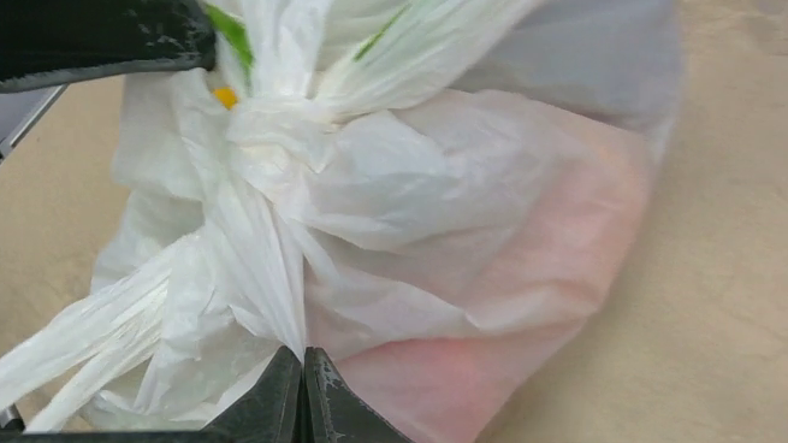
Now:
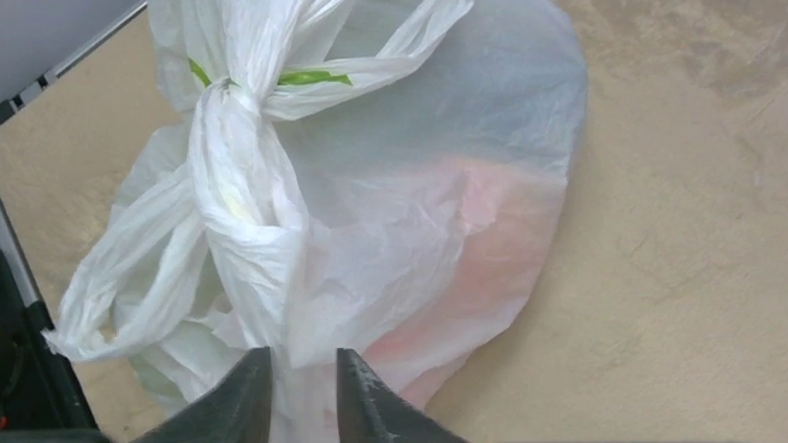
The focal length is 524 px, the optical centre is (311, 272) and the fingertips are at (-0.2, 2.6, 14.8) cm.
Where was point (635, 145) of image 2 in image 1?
[699, 146]
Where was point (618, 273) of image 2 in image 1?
[706, 325]
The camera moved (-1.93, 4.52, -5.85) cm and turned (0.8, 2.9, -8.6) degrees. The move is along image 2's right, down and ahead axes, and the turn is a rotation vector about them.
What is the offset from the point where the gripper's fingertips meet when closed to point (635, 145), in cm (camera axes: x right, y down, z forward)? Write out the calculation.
Match in image 1: (699, 146)
Lens distortion: small
With the camera's turn undone = (699, 146) rotated by (-0.8, -2.9, 8.6) degrees = (672, 213)
Disparity in y = 213 - 145 = 68 px
Pixels from centre = 213 - 272 = -59 px
Depth = (focal length × move down - pixels from centre × move ahead) / disparity = (524 × 4.52 - (-59) × (-5.85)) / 68 = (2368.48 - 345.15) / 68 = 2023.33 / 68 = 29.8 cm
Right of the camera ≈ 18.7 cm
Down from the camera ≈ -7.3 cm
Offset = (right, down, depth) - fingertips = (18.7, -7.3, 29.8) - (-0.2, 2.6, 14.8) = (18.9, -9.9, 15.0) cm
Would the fingertips close on that exact spot? no
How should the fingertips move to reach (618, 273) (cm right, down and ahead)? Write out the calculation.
Match in image 1: (706, 325)
Lens distortion: small
With the camera's turn undone = (706, 325) rotated by (-0.8, -2.9, 8.6) degrees = (655, 385)
Disparity in y = 385 - 273 = 112 px
Pixels from centre = 385 - 272 = 113 px
Depth = (focal length × move down - pixels from centre × move ahead) / disparity = (524 × 4.52 - 113 × (-5.85)) / 112 = (2368.48 - (-661.05)) / 112 = 3029.53 / 112 = 27.0 cm
Right of the camera = (x - centre x) × depth / focal length = (618 - 311) × 27.0 / 524 = 15.8 cm
Down from the camera = (y - centre y) × depth / focal length = (273 - 272) × 27.0 / 524 = 0.1 cm
Offset = (right, down, depth) - fingertips = (15.8, 0.1, 27.0) - (-0.2, 2.6, 14.8) = (16.0, -2.5, 12.2) cm
Would the fingertips close on that exact spot? no
